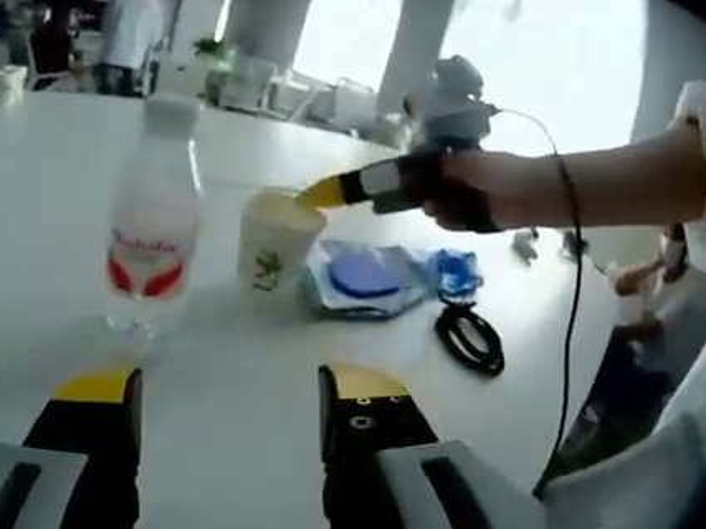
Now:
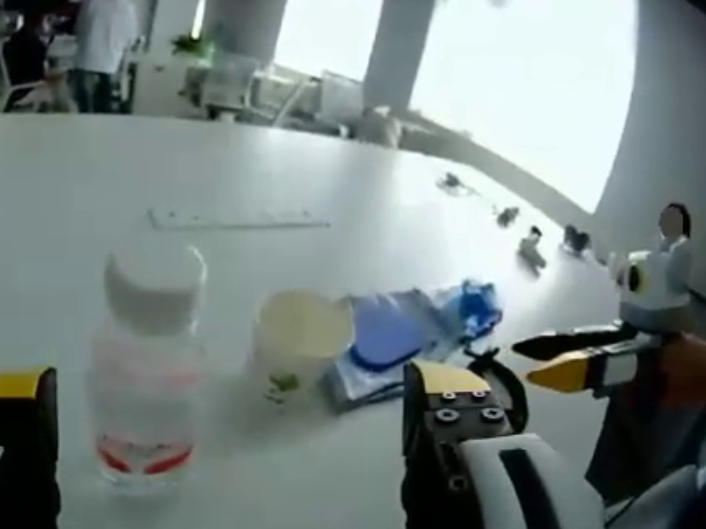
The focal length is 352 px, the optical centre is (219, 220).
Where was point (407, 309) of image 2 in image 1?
[388, 259]
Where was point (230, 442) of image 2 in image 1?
[217, 327]
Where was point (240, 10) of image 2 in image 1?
[262, 16]
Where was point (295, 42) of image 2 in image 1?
[314, 49]
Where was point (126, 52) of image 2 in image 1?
[149, 50]
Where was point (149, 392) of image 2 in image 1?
[157, 189]
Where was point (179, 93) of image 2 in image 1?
[199, 95]
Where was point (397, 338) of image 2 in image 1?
[376, 277]
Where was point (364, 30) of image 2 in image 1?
[381, 40]
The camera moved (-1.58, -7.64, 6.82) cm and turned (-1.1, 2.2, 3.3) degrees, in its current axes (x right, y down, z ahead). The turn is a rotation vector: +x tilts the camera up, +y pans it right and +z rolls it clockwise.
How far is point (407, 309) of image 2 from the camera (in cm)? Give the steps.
Match in image 1: (388, 259)
Lens distortion: too large to triangulate
Depth by eye ≈ 37.7 cm
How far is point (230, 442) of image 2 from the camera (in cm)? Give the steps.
Match in image 1: (217, 327)
Lens distortion: too large to triangulate
Depth by eye ≈ 21.8 cm
